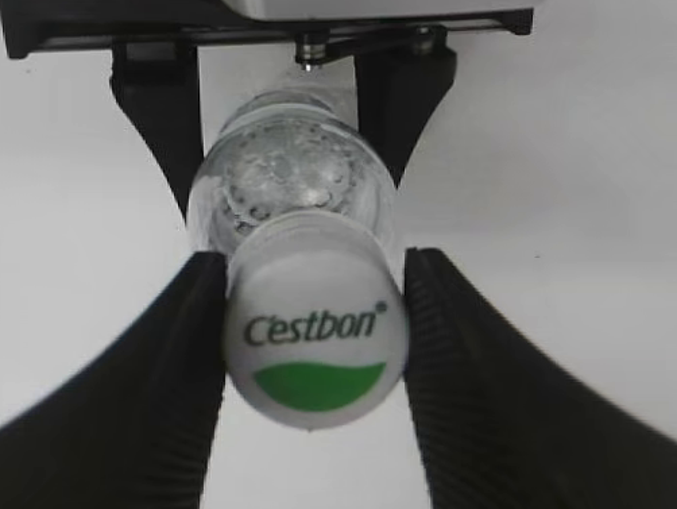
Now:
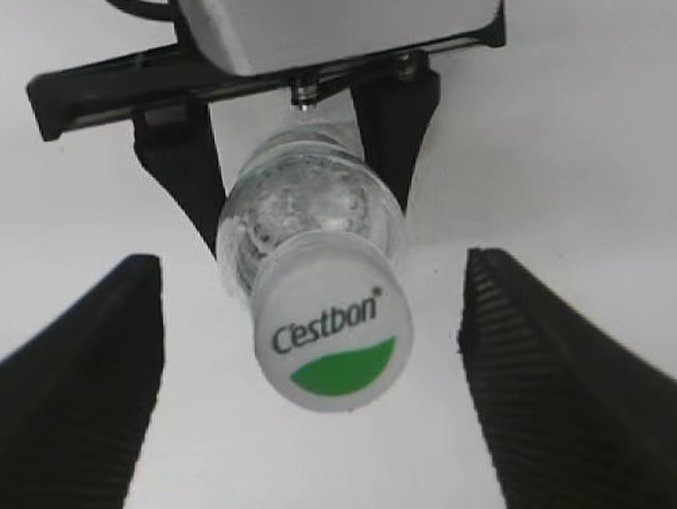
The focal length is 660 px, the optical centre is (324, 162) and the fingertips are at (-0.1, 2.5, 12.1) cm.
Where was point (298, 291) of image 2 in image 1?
[287, 281]
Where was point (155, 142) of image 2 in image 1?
[135, 79]
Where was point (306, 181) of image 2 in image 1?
[293, 147]
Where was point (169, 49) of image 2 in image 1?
out of view
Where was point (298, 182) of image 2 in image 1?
[284, 148]
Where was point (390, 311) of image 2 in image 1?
[388, 332]
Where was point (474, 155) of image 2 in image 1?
[469, 147]
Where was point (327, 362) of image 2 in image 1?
[302, 370]
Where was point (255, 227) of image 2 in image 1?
[231, 188]
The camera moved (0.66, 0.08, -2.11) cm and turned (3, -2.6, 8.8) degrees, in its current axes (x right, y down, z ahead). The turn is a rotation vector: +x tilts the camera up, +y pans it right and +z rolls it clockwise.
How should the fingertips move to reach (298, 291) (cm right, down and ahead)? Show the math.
Same point in image 1: (287, 281)
Lens distortion: small
With the camera's turn undone = (287, 281) rotated by (-3, 2.6, -8.8) degrees = (338, 319)
Disparity in x = 338 - 298 = 40 px
Pixels from centre = 338 - 324 = 14 px
Depth = (focal length * move right - pixels from centre * move ahead) / disparity = (660 * 0.66 - 14 * (-2.11)) / 40 = (435.6 - (-29.54)) / 40 = 465.14 / 40 = 11.6 cm
Right of the camera = (x - centre x) * depth / focal length = (298 - 324) * 11.6 / 660 = -0.5 cm
Down from the camera = (y - centre y) * depth / focal length = (291 - 162) * 11.6 / 660 = 2.3 cm
Offset = (right, down, depth) - fingertips = (-0.5, 2.3, 11.6) - (-0.1, 2.5, 12.1) = (-0.4, -0.2, -0.5) cm
Between the fingers? yes
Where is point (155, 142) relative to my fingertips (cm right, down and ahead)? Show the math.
Same point in image 1: (135, 79)
Lens distortion: small
With the camera's turn undone = (135, 79) rotated by (-3, 2.6, -8.8) degrees = (160, 142)
Disparity in x = 160 - 155 = 5 px, too small to triangulate
Depth ~ 20.9 cm
Right of the camera = (x - centre x) * depth / focal length = (155 - 324) * 20.9 / 660 = -5.4 cm
Down from the camera = (y - centre y) * depth / focal length = (142 - 162) * 20.9 / 660 = -0.6 cm
Offset = (right, down, depth) - fingertips = (-5.4, -0.6, 20.9) - (-0.1, 2.5, 12.1) = (-5.3, -3.1, 8.8) cm
Between the fingers? no
